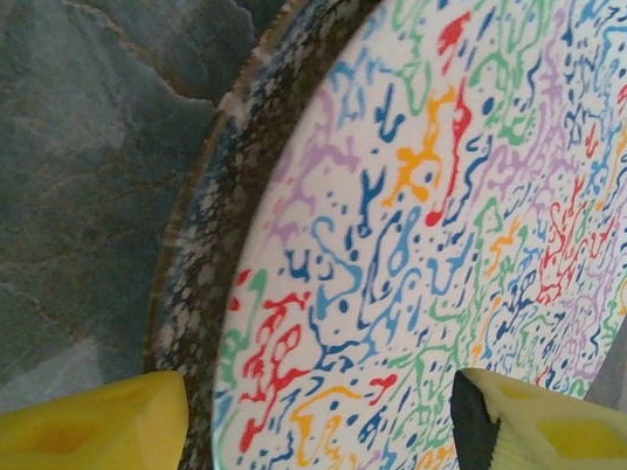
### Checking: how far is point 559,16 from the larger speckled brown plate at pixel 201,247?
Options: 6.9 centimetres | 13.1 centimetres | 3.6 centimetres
13.1 centimetres

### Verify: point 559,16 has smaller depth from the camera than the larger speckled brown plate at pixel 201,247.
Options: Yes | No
No

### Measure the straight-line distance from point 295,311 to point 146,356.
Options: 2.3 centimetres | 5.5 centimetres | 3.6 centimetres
3.6 centimetres

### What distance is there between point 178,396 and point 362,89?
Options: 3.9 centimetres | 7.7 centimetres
7.7 centimetres

